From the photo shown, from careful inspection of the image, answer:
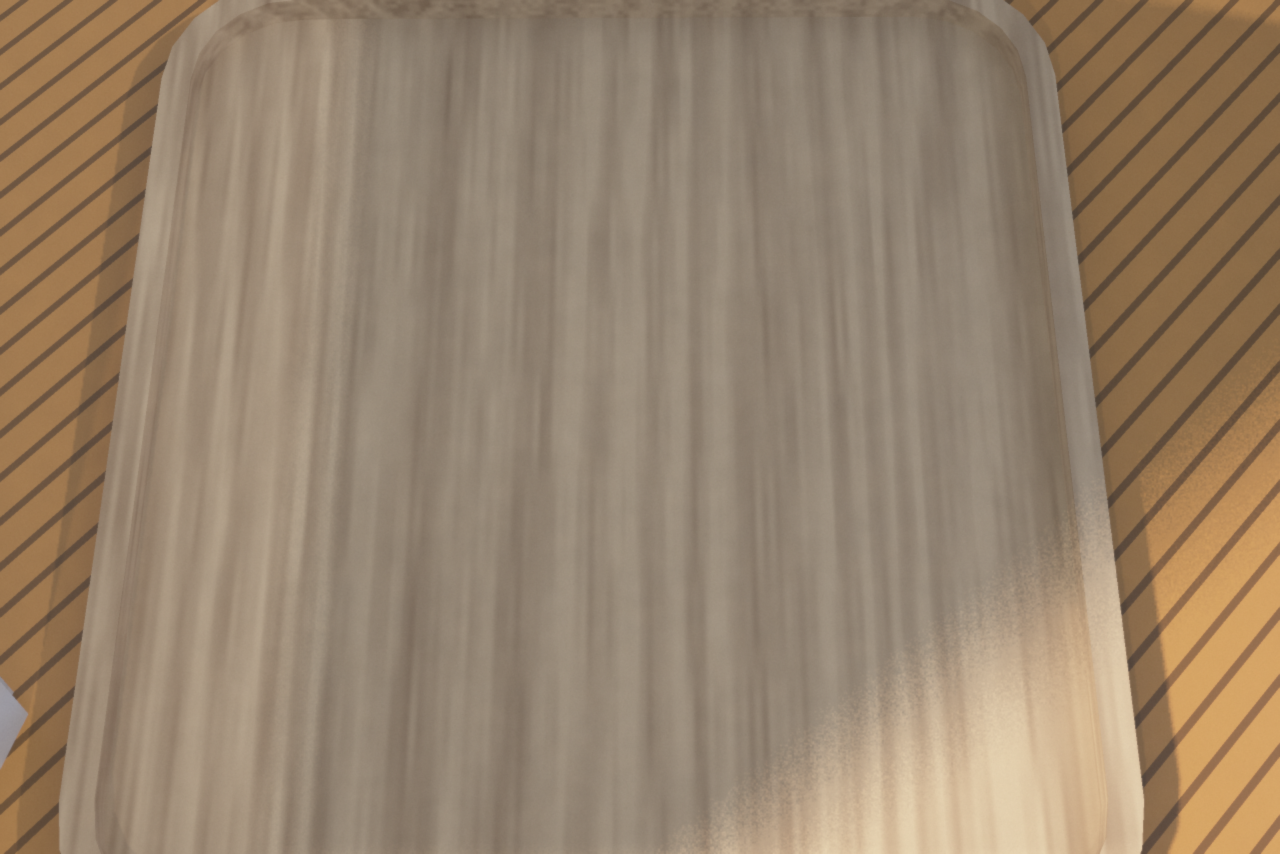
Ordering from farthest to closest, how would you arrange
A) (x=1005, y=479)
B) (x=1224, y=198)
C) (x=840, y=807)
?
1. (x=1224, y=198)
2. (x=1005, y=479)
3. (x=840, y=807)

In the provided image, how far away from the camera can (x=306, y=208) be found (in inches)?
19.07

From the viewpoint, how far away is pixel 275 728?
0.422 m

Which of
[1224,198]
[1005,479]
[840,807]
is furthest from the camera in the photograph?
[1224,198]

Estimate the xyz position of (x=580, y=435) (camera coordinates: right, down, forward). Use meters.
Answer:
(-0.014, 0.002, 0.454)

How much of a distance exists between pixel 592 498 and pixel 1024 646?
10.3 centimetres

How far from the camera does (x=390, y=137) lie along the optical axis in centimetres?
49.4

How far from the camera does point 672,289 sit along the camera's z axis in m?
0.473

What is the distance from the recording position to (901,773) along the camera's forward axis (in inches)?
16.39

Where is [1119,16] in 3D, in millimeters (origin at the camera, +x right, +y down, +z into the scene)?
(127, -109, 514)

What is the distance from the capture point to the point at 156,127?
486mm

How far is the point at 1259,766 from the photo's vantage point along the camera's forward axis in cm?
42.0

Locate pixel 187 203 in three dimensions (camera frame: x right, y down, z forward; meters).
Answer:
(-0.113, -0.056, 0.485)

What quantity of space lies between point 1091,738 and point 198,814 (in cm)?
19.2

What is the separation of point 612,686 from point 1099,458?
4.81 inches

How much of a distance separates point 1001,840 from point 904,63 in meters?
0.205

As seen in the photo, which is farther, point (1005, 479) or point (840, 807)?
point (1005, 479)

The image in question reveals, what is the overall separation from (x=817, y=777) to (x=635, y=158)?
166 mm

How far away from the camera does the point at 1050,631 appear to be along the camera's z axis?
1.414 feet

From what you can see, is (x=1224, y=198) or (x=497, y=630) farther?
(x=1224, y=198)

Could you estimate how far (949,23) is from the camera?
1.673ft

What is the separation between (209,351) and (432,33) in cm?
10.8
